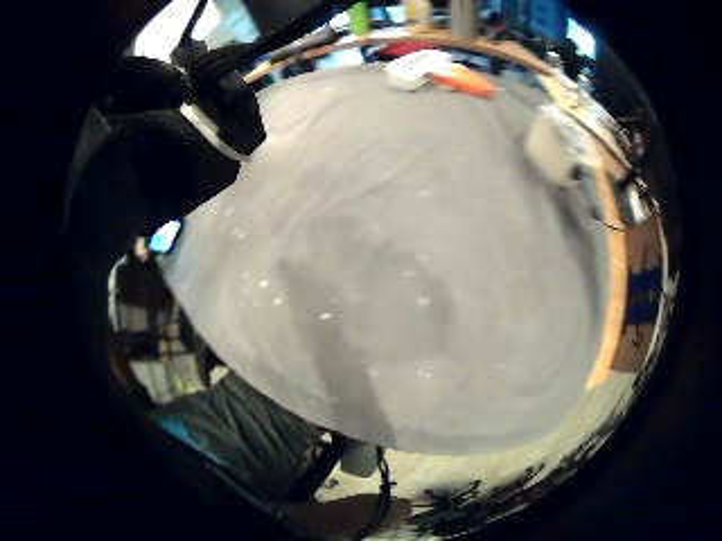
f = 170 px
Q1. Please verify whether the lens is less than 15 cm from the spot at (219, 217). (yes/no)
A1. no

Q2. Estimate the camera's range to the spot at (479, 217). In cm, please.
A2. 19.0 cm

Q3. Can you measure the spot at (479, 217) to the spot at (258, 271), in cm?
A3. 30.7 cm

Q4. In this picture, how far from the camera is the spot at (258, 271), in cm?
A4. 22.7 cm

